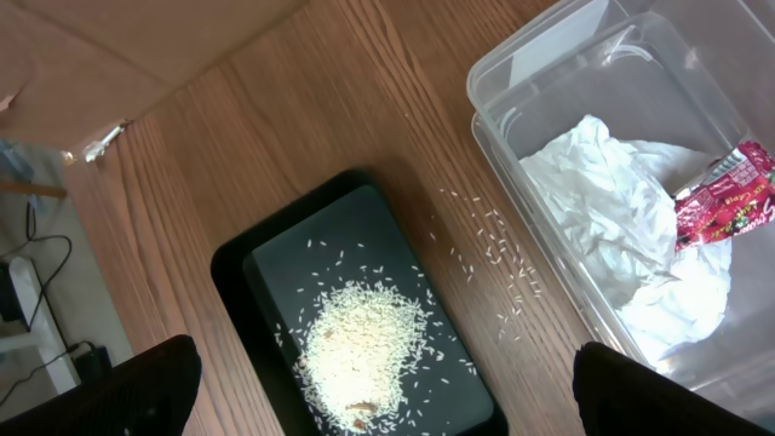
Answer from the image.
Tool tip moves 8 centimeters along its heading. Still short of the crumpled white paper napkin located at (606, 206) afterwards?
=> Yes.
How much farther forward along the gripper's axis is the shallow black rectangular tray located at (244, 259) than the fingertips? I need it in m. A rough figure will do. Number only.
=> 0.28
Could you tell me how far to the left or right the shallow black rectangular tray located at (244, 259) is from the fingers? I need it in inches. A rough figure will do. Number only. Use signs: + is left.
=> 6
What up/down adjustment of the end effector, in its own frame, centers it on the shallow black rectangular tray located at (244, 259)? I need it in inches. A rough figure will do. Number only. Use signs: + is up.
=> -6
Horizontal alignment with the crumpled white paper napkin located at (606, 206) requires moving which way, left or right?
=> right
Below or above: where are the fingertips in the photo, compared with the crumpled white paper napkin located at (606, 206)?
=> Below.
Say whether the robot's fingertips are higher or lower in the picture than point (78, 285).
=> Lower.
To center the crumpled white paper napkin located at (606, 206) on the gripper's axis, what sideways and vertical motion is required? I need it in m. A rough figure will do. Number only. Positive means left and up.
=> -0.16, -0.05
